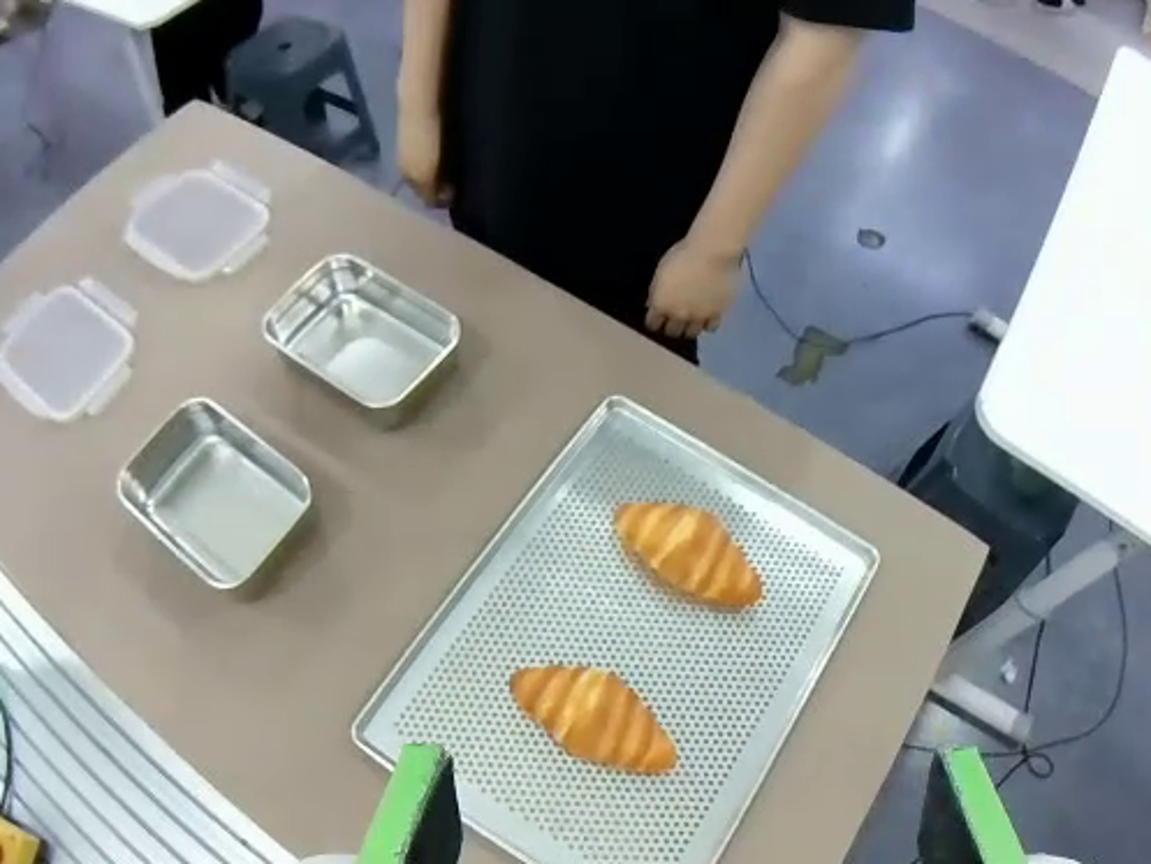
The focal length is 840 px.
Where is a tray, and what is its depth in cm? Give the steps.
Position in the image: (742, 689)
Edge pixels: (472, 568), (777, 753)
Size in pixels = √((777 − 472)² + (753 − 568)²) = 357 px
Real size ≈ 30.9 cm
Distance = focal length × real size / size in pixels = 840 × 30.9 / 357 = 72.7 cm
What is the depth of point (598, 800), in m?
0.657
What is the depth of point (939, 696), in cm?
169.8
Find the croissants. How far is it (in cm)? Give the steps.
Position in the image: (596, 716)
Edge pixels: (538, 667), (662, 775)
Size in pixels = √((662 − 538)² + (775 − 667)²) = 164 px
Real size ≈ 13.2 cm
Distance = focal length × real size / size in pixels = 840 × 13.2 / 164 = 67.6 cm
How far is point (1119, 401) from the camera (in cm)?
93.9
